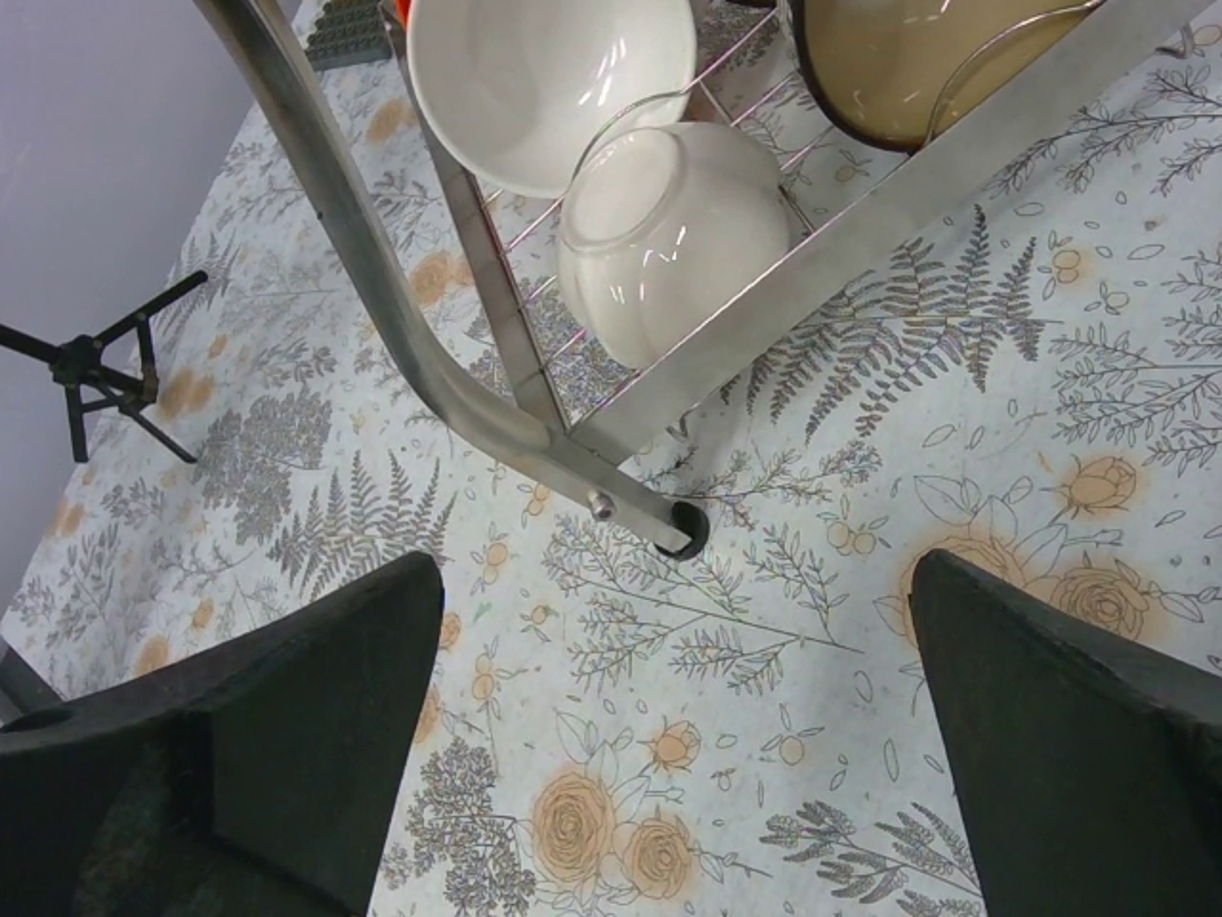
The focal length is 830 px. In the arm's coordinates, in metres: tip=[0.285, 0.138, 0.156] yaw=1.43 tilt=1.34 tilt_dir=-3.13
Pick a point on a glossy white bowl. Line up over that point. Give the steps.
Glossy white bowl: pixel (674, 224)
Spot straight below the gripper: (931, 686)
Error right in the picture ≈ -0.041 m
Error up in the picture ≈ 0.143 m
Picture right, in the arm's axes = (cos(yaw), sin(yaw)) = (cos(1.43), sin(1.43)) = (0.140, 0.990)
Picture up, in the arm's axes = (-sin(yaw), cos(yaw)) = (-0.990, 0.140)
Move = error right · picture right + error up · picture up = -0.041 · (0.140, 0.990) + 0.143 · (-0.990, 0.140) = (-0.147, -0.021) m
Goal = tip + move = (0.285, 0.138) + (-0.147, -0.021) = (0.138, 0.117) m
Distance to move = √((-0.147)² + (-0.021)²) = 0.148 m
Lined up to begin with (within 0.02 m)? 0.148 ≥ 0.02, so no
